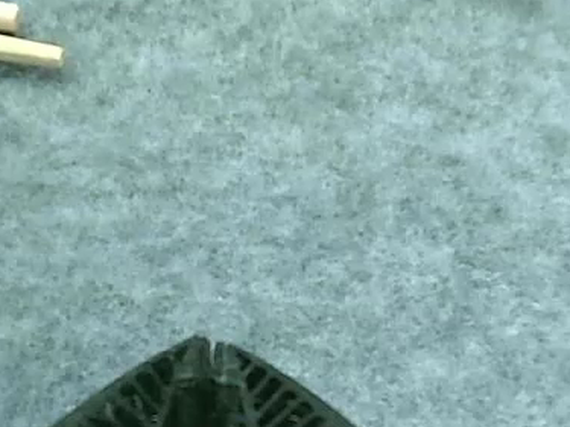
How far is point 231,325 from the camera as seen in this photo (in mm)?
141

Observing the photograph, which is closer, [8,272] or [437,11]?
[8,272]

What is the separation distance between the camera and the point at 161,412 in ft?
0.334

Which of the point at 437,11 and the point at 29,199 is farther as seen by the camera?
the point at 437,11

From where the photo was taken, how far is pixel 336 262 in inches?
5.77

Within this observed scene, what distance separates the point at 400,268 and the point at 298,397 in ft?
0.162

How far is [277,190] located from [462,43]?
56mm

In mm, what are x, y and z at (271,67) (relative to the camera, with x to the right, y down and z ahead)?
(-3, -33, 155)

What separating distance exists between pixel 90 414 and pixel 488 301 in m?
0.087

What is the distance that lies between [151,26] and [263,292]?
65mm

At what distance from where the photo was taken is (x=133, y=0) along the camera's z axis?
0.507 ft

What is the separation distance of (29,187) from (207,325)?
0.156 ft

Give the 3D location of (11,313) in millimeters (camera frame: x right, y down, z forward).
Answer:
(-55, 20, 136)

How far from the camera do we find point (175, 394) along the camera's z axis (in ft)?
0.350

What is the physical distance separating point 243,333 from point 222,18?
0.071m

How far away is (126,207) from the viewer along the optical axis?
14.4 cm

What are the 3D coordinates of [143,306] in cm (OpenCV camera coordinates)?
(-2.9, 1.9, 14.0)

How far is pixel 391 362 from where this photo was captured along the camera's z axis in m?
0.143

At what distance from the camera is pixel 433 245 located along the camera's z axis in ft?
0.490

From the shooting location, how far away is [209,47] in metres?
0.154

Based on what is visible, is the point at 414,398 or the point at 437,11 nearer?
the point at 414,398
